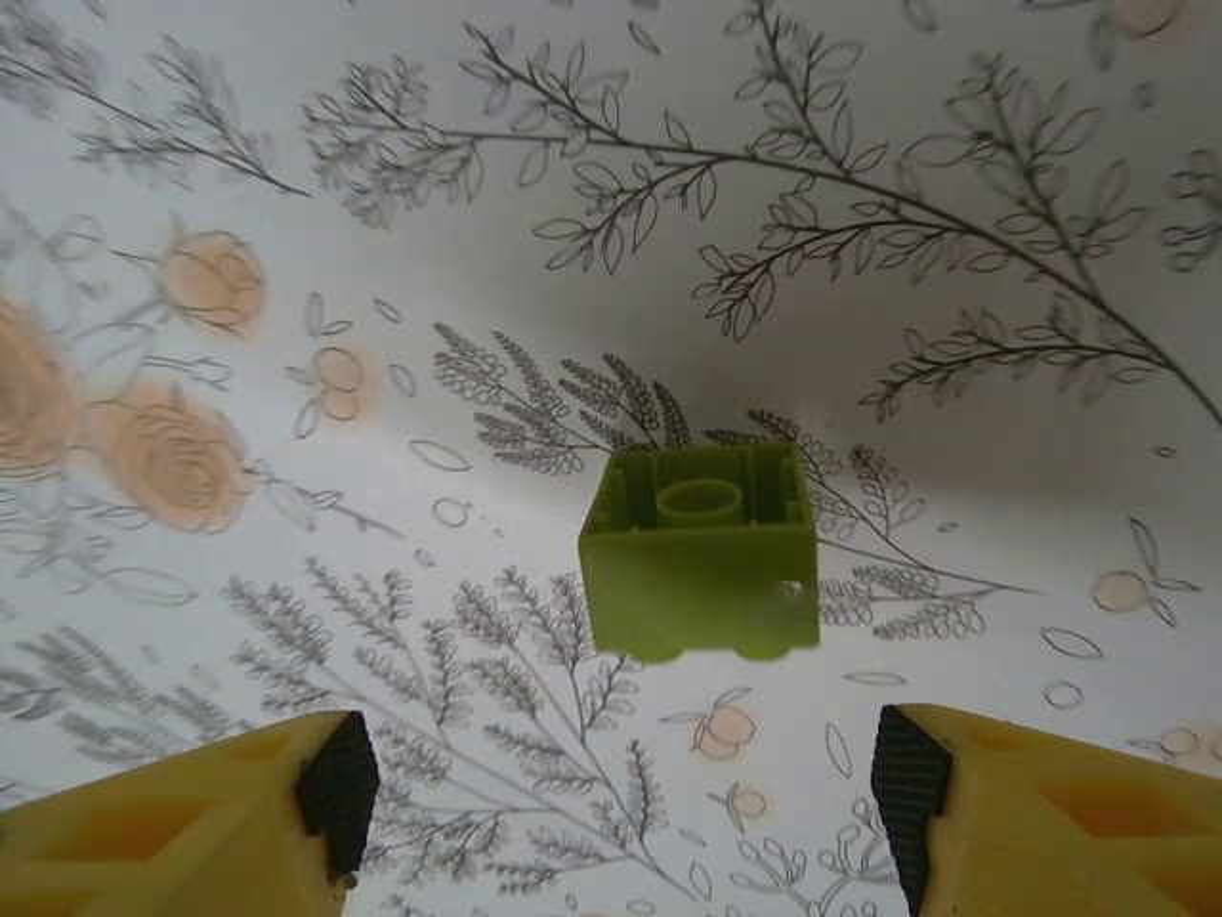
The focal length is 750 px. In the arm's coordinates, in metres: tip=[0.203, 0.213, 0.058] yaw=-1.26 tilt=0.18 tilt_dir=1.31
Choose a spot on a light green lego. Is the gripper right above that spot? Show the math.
Light green lego: at (697, 539)
Spot straight below the gripper: (640, 669)
Gap right in the image ~ 0.008 m
Gap up in the image ~ 0.022 m
Image right, in the arm's axes = (cos(yaw), sin(yaw)) = (cos(-1.26), sin(-1.26)) = (0.306, -0.952)
Image up, in the arm's axes = (-sin(yaw), cos(yaw)) = (0.952, 0.306)
Move = gap right * image right + gap up * image up = 0.008 * (0.306, -0.952) + 0.022 * (0.952, 0.306) = (0.023, -0.001) m
New position = tip + move = (0.203, 0.213) + (0.023, -0.001) = (0.226, 0.212) m
Length of the move = sqrt(0.023**2 + (-0.001)**2) = 0.023 m
Lined up (within 0.02 m)? 0.023 >= 0.02, so no
